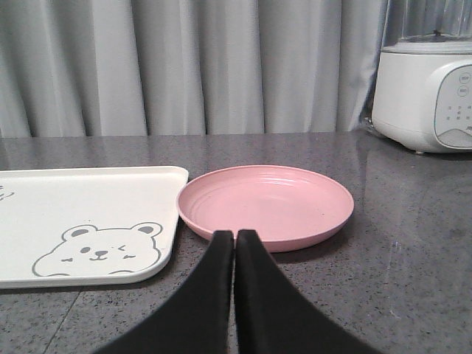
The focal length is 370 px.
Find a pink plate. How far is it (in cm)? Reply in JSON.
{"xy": [296, 208], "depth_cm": 43.7}
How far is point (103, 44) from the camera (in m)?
0.733
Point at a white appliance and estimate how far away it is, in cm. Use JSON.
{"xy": [422, 110], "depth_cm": 58.9}
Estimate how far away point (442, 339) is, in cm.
25.7
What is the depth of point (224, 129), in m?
0.812
